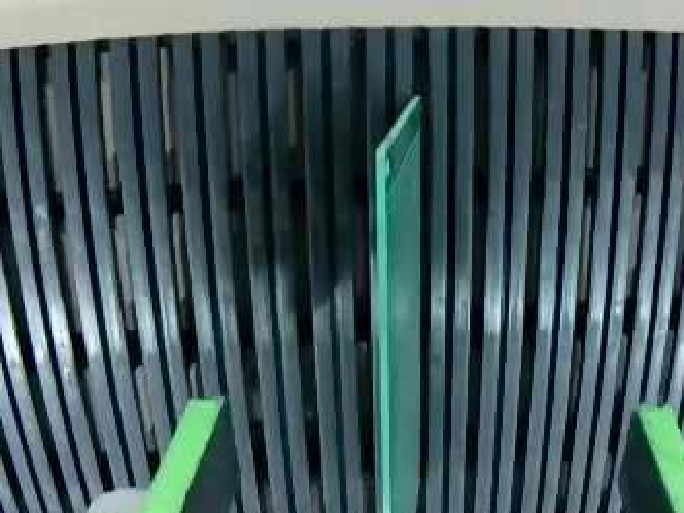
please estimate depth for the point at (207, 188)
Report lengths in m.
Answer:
About 0.189 m.
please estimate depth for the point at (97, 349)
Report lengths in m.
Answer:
About 0.198 m.
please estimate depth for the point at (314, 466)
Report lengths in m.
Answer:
About 0.222 m.
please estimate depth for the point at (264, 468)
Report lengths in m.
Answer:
About 0.220 m.
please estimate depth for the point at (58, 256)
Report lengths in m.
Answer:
About 0.191 m.
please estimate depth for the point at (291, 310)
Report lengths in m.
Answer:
About 0.198 m.
